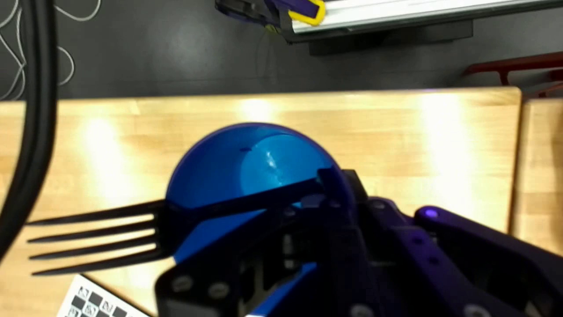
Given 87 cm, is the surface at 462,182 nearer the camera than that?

Yes

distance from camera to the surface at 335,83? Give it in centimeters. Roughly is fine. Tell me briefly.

Roughly 134 cm from the viewpoint.

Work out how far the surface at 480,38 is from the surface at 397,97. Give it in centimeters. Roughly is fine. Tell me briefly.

About 114 cm.

